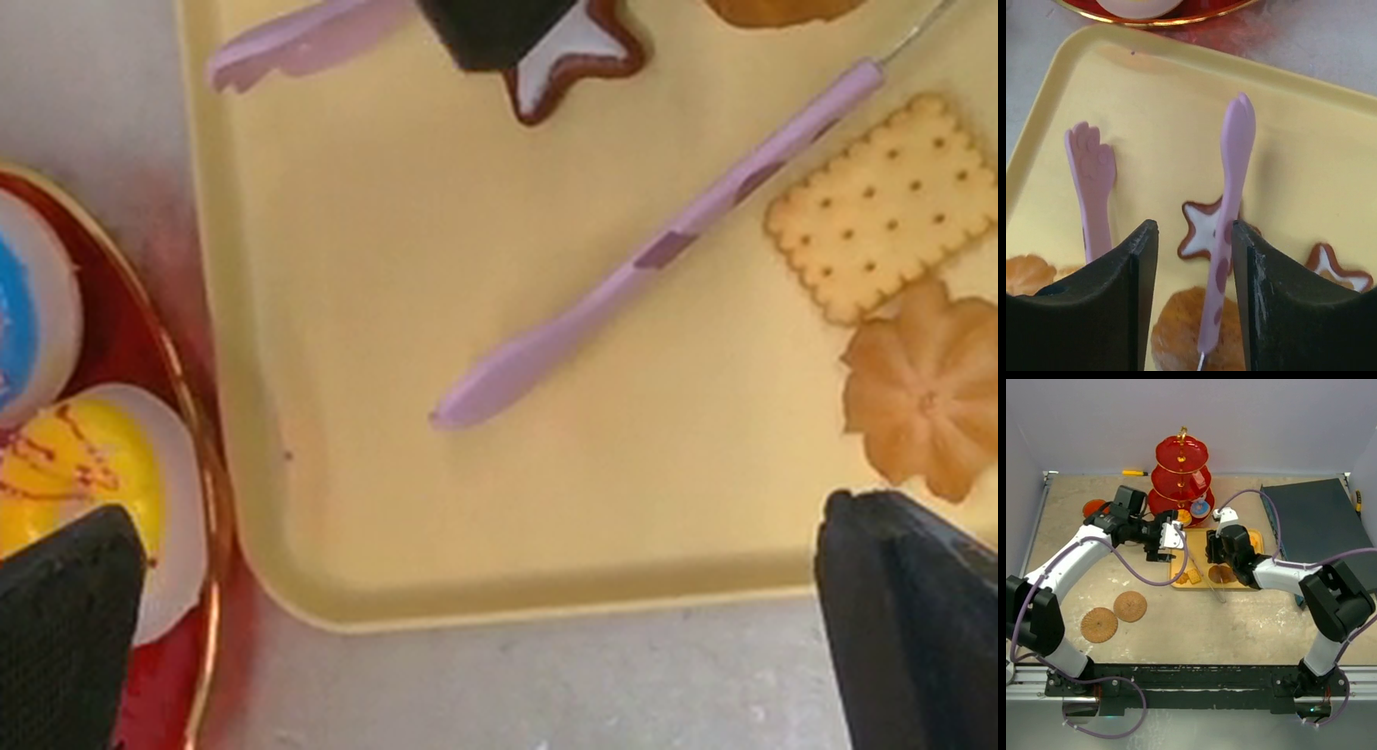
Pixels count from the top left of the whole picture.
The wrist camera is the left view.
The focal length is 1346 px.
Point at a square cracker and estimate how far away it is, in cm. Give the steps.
Position in the image: (888, 204)
Opposite edges: (792, 270), (982, 146)
Apparent span = √((982 − 792)² + (270 − 146)²) = 227 px
Physical span ≈ 4.8 cm
Distance = focal length × physical span ÷ apparent span = 1346 × 4.8 ÷ 227 = 28.5 cm
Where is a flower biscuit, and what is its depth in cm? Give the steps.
Position in the image: (943, 389)
Opposite edges: (888, 317), (994, 466)
Apparent span = √((994 − 888)² + (466 − 317)²) = 183 px
Physical span ≈ 3.8 cm
Distance = focal length × physical span ÷ apparent span = 1346 × 3.8 ÷ 183 = 27.9 cm
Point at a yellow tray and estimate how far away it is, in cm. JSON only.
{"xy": [478, 513], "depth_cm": 33.5}
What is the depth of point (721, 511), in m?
0.31
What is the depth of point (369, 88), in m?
0.35
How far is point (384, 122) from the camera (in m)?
0.35
